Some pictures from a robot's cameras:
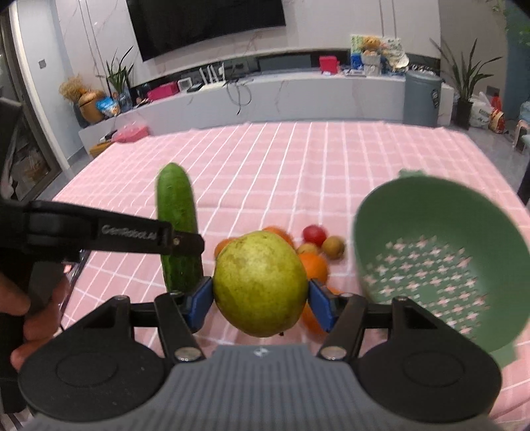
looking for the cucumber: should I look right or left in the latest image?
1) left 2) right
1
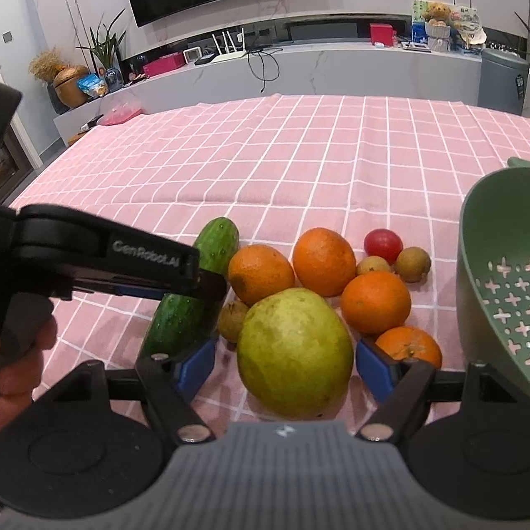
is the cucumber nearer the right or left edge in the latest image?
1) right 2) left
2
